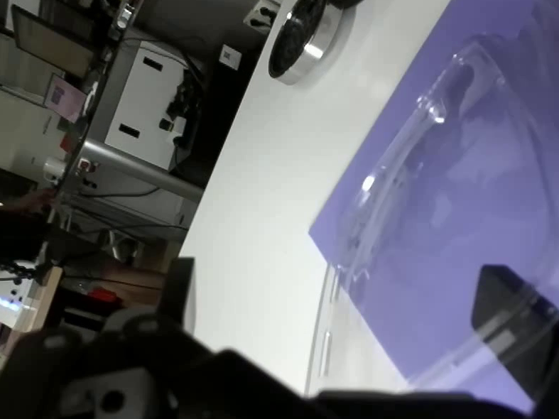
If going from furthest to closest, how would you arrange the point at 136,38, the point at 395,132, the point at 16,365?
the point at 136,38 → the point at 395,132 → the point at 16,365

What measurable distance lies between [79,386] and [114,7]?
287.1 cm

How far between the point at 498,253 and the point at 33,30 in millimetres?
2243

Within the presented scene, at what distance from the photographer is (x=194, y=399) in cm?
8.8

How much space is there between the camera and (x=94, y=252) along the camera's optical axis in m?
1.605

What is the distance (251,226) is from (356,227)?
173mm

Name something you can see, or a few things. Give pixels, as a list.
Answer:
- clear container [464,197]

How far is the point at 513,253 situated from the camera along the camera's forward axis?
9.18 inches

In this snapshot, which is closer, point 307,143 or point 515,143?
point 515,143

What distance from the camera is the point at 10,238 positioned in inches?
57.81

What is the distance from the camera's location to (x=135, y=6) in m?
2.315

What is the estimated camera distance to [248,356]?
1.329 ft

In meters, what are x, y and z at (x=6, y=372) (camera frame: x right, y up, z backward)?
(-0.051, -0.031, -0.094)

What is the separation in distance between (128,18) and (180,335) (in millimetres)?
2493

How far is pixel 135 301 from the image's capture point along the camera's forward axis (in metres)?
1.623

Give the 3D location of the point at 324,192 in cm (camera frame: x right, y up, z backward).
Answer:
(3.3, 1.3, -39.6)

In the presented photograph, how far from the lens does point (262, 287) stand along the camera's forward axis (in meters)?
0.428

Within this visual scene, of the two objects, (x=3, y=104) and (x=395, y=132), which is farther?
(x=3, y=104)
